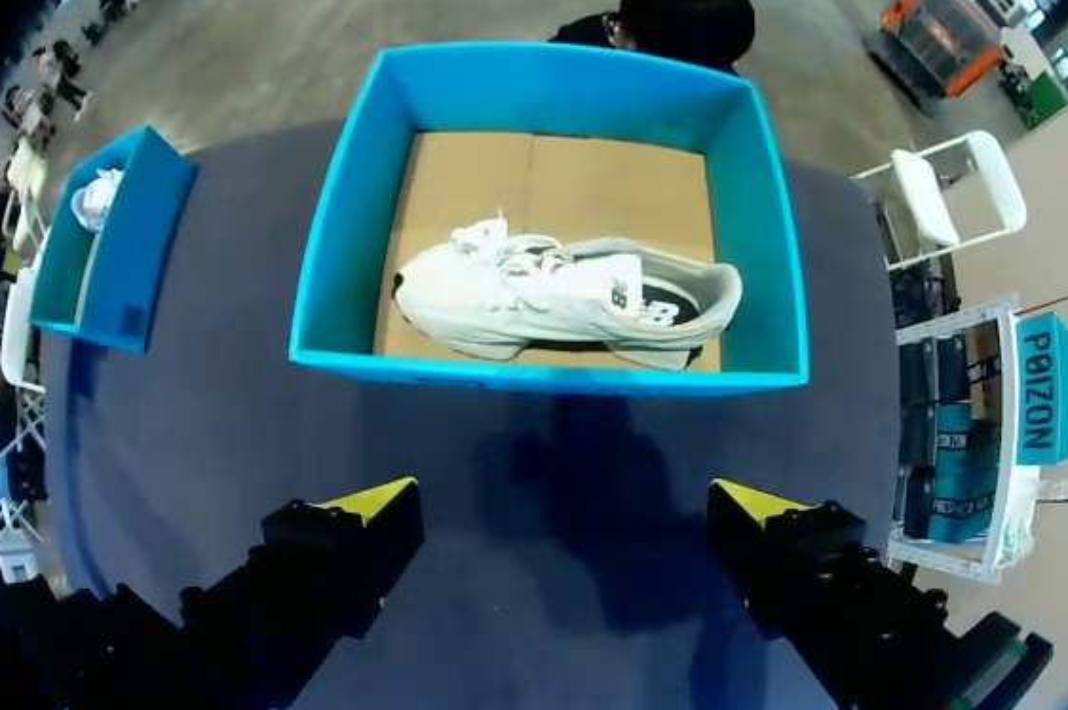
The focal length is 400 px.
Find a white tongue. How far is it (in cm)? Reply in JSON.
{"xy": [609, 281], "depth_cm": 29.2}
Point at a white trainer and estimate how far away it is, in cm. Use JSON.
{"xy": [491, 293], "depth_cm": 29.9}
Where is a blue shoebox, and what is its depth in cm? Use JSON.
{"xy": [533, 88], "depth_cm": 34.6}
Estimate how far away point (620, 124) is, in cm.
39.9
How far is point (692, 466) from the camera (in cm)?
37.8
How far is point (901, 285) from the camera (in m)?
1.122
